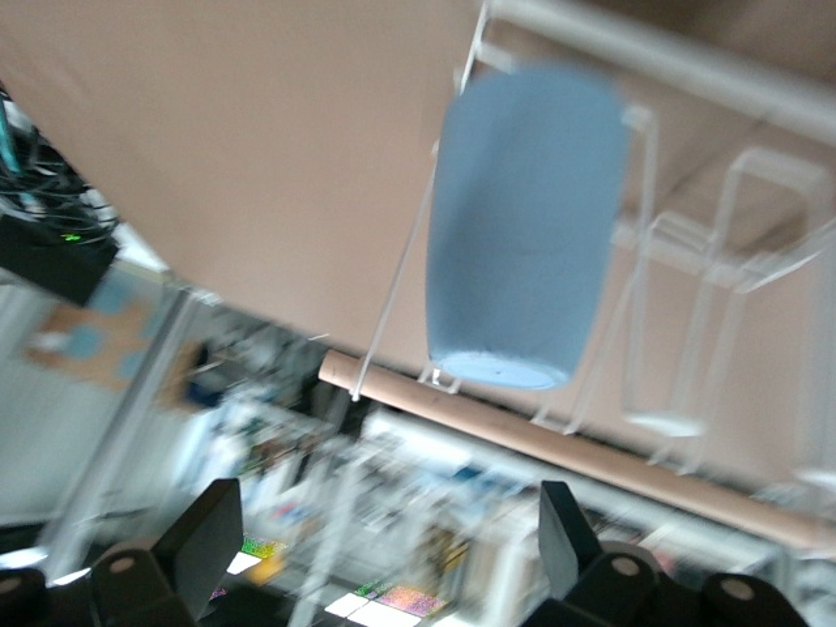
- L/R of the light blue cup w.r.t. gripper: right
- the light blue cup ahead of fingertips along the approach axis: 0.3 inches
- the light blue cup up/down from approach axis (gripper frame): 3.6 inches up
